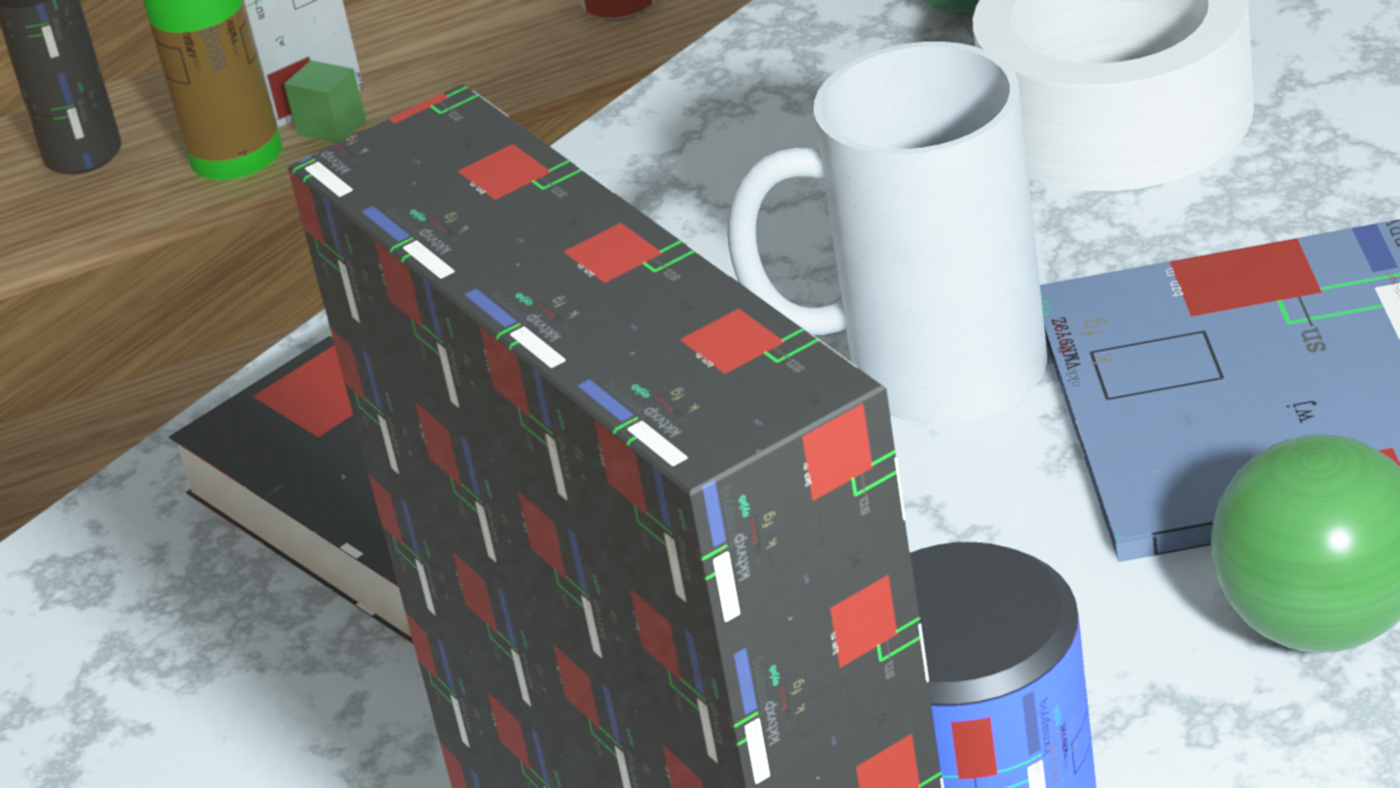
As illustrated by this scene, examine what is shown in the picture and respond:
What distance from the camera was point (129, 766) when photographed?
1.089 m

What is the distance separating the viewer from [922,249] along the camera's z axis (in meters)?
1.125

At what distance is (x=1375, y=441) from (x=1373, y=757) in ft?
0.467

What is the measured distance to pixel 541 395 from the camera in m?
0.784

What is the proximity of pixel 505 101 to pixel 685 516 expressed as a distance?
4.727ft

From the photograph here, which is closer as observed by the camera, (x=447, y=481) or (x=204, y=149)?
(x=447, y=481)

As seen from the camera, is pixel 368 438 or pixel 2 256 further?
pixel 2 256

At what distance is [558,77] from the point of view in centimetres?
217.5

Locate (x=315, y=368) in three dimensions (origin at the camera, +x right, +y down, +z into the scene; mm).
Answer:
(-140, -9, 1207)

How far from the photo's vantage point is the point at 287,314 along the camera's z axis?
2442mm

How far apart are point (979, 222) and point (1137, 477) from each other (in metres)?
0.101

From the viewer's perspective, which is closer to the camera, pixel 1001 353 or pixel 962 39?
pixel 1001 353

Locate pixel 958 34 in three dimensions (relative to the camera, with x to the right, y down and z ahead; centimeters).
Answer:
(10.7, -14.9, 137.6)

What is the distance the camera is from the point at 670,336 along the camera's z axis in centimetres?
78.1

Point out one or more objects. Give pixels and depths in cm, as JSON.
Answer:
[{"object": "ball", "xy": [1312, 543], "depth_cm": 100.6}]

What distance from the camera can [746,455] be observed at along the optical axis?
0.741 meters

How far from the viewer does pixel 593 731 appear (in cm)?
86.4

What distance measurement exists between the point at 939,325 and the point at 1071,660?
266 millimetres
